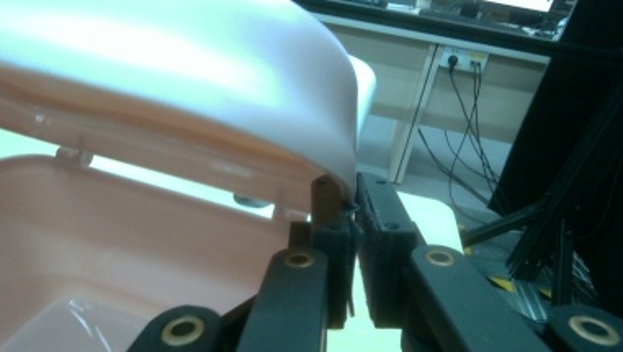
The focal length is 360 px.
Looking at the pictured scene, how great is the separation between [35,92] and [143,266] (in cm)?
12.8

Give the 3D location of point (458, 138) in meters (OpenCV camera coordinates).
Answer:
(0.899, -0.230, 2.157)

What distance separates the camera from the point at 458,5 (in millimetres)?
1544

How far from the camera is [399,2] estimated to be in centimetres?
167.9

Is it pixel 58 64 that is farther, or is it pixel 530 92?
pixel 530 92

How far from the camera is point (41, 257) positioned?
0.829 ft

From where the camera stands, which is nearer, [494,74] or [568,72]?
[568,72]

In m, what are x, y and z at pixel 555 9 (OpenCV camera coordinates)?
(0.979, -0.671, 1.408)

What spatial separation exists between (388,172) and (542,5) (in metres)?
0.936

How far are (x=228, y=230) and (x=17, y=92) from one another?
0.425 ft

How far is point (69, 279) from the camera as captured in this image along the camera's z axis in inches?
10.62

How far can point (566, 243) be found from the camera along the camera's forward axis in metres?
1.078

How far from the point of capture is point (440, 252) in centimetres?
7.0

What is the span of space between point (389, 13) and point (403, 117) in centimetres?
67.7

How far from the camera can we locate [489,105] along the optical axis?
139.4 cm

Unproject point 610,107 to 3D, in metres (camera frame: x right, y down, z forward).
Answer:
(0.812, -0.187, 0.948)

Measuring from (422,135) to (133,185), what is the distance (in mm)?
2036

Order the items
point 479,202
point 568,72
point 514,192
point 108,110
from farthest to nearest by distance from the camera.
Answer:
point 479,202, point 514,192, point 568,72, point 108,110

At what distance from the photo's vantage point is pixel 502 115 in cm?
139.0

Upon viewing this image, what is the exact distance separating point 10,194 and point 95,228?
5.1 cm

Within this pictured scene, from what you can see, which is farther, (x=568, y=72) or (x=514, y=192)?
(x=514, y=192)

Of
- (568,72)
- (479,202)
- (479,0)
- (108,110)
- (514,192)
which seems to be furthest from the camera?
(479,202)

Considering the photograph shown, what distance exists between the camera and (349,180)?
94 millimetres
